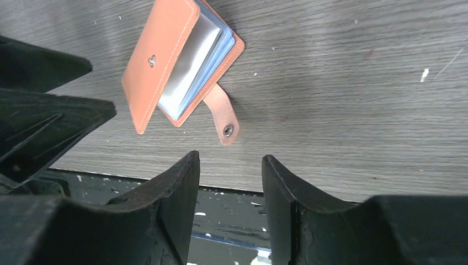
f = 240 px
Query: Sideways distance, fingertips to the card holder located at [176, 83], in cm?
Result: 4.5 centimeters to the left
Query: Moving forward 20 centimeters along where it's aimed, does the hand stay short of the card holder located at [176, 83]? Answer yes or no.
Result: No
